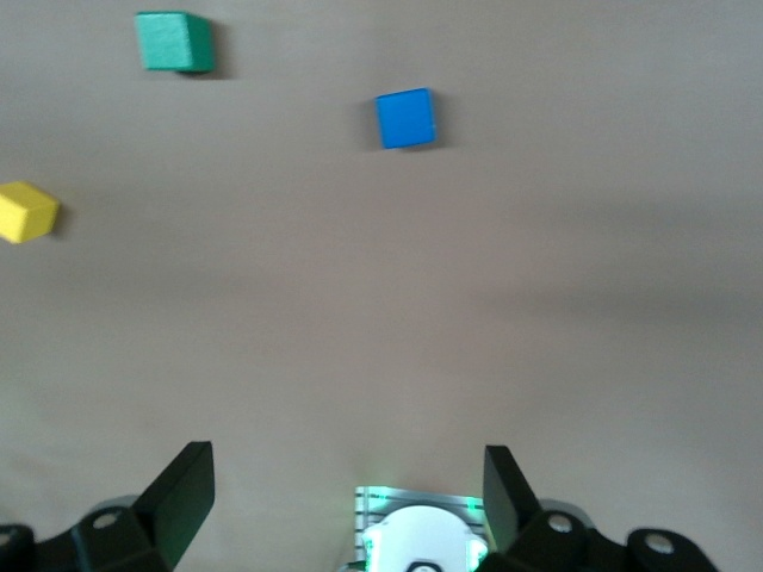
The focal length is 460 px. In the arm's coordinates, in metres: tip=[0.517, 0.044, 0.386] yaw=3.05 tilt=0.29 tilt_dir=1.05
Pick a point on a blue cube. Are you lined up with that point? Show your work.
Blue cube: at (407, 112)
Where the gripper would land: (413, 213)
Offset right in the image ~ -0.006 m
Offset up in the image ~ 0.108 m
Image right, in the arm's axes = (cos(yaw), sin(yaw)) = (cos(3.05), sin(3.05)) = (-0.996, 0.091)
Image up, in the arm's axes = (-sin(yaw), cos(yaw)) = (-0.091, -0.996)
Move = offset right * image right + offset up * image up = -0.006 * (-0.996, 0.091) + 0.108 * (-0.091, -0.996) = (-0.004, -0.108) m
Target = tip + move = (0.517, 0.044) + (-0.004, -0.108) = (0.513, -0.064) m
Length of the move = sqrt((-0.004)**2 + (-0.108)**2) = 0.108 m
Lined up (within 0.02 m)? 0.108 >= 0.02, so no
